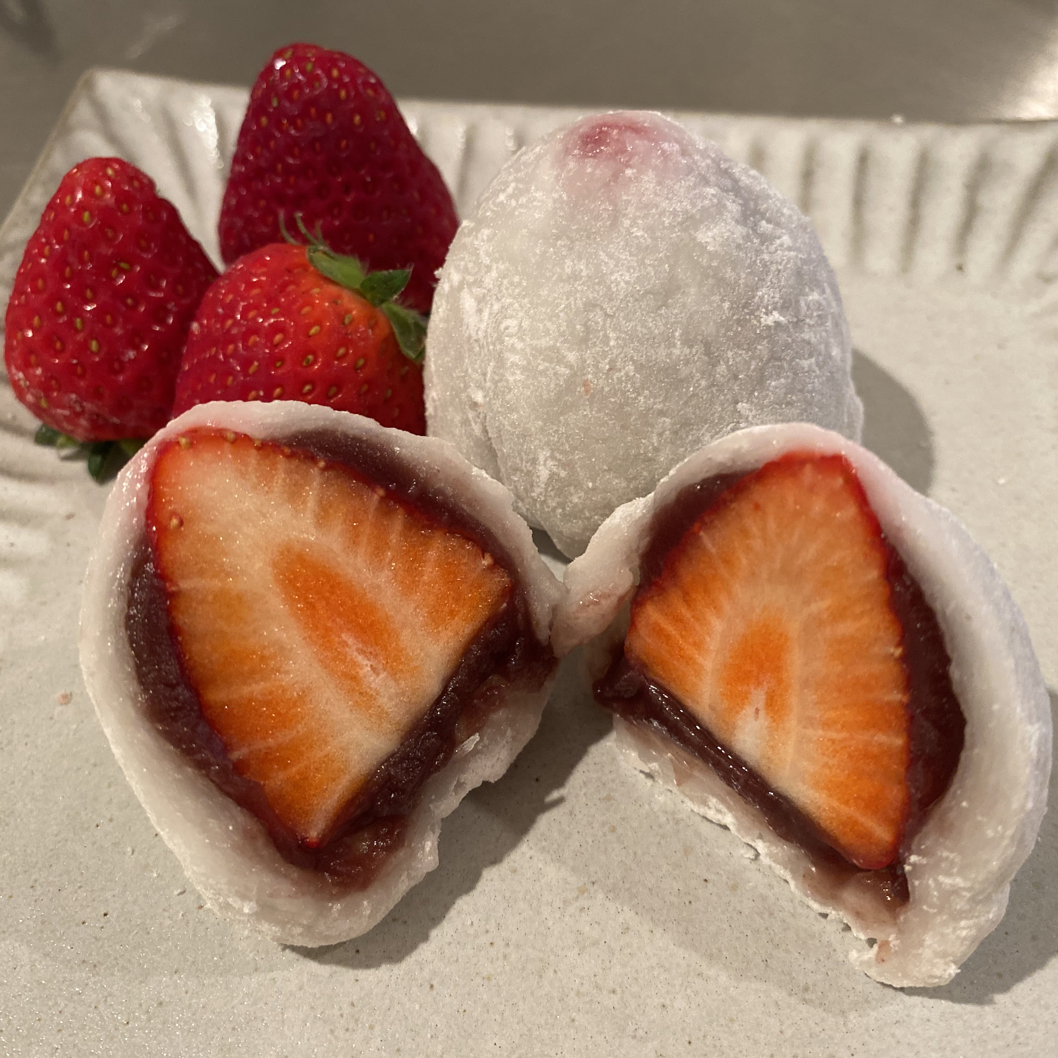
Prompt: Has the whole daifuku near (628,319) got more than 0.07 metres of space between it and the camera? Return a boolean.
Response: True

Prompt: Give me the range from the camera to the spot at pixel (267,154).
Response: ~0.176 metres

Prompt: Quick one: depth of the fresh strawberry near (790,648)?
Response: ~0.131 metres

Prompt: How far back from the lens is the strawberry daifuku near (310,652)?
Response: ~0.133 metres

